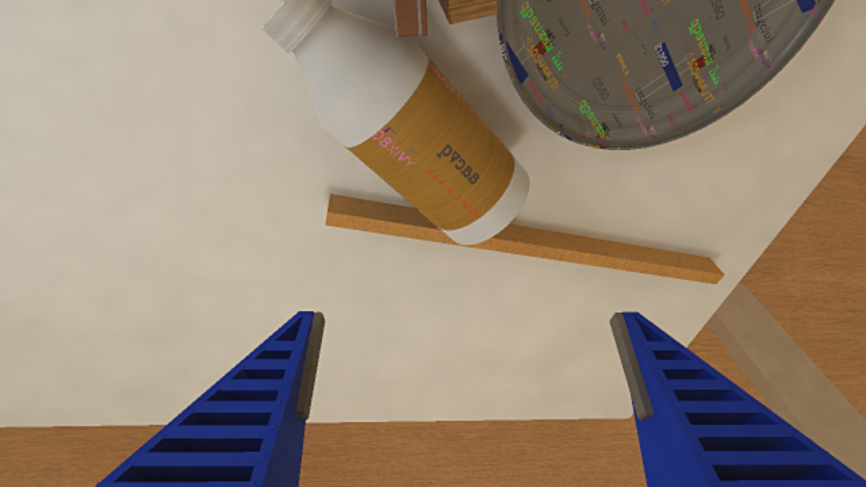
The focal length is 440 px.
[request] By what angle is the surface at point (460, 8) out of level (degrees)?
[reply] 0
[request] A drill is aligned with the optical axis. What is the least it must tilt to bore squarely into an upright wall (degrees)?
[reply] 50
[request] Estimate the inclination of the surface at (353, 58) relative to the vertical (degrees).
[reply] 52
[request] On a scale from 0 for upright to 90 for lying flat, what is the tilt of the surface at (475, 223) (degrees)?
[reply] 81
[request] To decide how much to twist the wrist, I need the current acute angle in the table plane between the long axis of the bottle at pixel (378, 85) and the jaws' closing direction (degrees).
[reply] 48
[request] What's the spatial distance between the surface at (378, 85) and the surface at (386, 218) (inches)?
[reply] 4
